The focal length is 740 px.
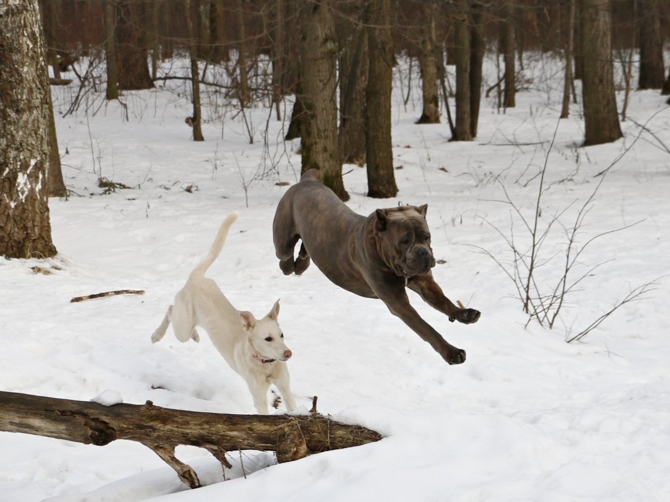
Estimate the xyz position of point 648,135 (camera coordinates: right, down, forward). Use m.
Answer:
(7.30, -2.68, 17.41)

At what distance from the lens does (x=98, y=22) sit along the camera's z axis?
93.5ft

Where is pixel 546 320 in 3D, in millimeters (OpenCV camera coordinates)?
(2350, 771, 8293)

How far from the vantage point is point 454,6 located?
15.6 m

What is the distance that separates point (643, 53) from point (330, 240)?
23452mm

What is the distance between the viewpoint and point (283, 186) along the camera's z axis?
13608 millimetres

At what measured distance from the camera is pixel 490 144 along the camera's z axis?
18365 mm

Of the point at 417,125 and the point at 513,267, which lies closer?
the point at 513,267

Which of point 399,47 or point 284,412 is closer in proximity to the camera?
point 284,412

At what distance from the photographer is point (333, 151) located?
1170cm

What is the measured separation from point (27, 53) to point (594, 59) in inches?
459

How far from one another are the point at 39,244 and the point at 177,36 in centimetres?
2147

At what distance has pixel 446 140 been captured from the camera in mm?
19001

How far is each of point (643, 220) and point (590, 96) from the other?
6.90 metres

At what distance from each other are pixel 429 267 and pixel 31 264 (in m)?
6.26

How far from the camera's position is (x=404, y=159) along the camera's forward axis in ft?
52.6

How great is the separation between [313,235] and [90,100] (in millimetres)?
20566

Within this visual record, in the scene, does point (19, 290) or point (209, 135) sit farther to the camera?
point (209, 135)

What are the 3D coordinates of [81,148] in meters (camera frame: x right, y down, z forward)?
(-5.77, -2.34, 16.79)

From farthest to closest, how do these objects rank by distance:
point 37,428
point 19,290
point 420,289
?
point 19,290, point 420,289, point 37,428

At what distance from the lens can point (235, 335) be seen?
5696 mm

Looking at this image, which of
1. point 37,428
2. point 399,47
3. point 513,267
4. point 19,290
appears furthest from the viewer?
point 399,47

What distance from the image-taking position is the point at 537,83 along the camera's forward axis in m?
27.8
